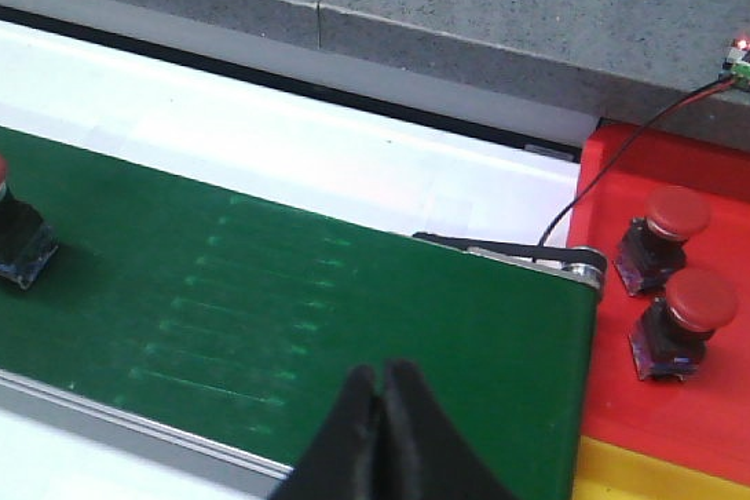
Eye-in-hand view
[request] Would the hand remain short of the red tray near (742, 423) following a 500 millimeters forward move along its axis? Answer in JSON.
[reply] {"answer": false}
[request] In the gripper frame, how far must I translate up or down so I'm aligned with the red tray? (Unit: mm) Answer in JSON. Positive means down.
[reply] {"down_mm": 176}
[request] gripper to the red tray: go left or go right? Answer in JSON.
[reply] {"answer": "right"}
